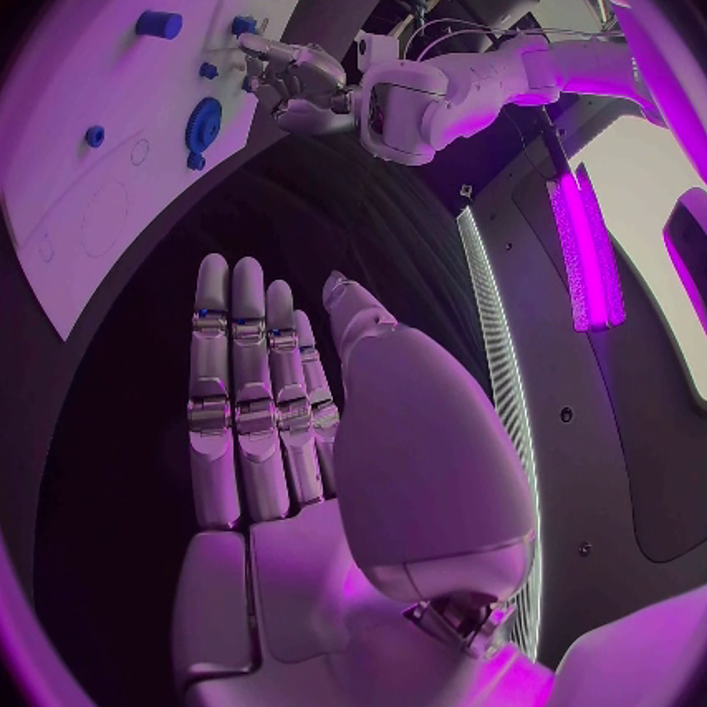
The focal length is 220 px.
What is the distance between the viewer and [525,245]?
1.525 m

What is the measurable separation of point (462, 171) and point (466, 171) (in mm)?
42

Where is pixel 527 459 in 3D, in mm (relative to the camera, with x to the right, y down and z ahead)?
(1036, 499, 1026)

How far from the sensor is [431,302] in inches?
47.10

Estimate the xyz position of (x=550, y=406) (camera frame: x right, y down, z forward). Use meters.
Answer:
(1.202, 0.248, 1.025)

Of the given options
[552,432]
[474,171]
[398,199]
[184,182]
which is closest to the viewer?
[184,182]

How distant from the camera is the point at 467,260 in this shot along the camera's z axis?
2.157 m

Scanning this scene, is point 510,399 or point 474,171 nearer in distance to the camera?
point 510,399

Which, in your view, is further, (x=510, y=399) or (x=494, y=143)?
(x=494, y=143)

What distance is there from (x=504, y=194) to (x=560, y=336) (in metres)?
1.616

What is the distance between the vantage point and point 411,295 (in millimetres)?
1073

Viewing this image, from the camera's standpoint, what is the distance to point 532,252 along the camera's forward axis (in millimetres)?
1440

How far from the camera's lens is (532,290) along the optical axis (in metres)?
1.373

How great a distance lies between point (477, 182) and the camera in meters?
2.258

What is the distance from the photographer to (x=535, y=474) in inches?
38.16

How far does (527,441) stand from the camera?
1070 mm

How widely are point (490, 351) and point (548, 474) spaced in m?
0.820

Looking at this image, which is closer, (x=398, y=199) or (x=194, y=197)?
(x=194, y=197)

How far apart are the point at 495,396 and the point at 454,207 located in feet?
7.438

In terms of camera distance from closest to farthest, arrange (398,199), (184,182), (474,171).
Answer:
1. (184,182)
2. (398,199)
3. (474,171)

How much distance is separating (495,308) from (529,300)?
0.307 m

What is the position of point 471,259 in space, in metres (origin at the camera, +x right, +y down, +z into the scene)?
(1.262, -0.831, 2.141)

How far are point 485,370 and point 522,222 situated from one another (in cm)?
127.7
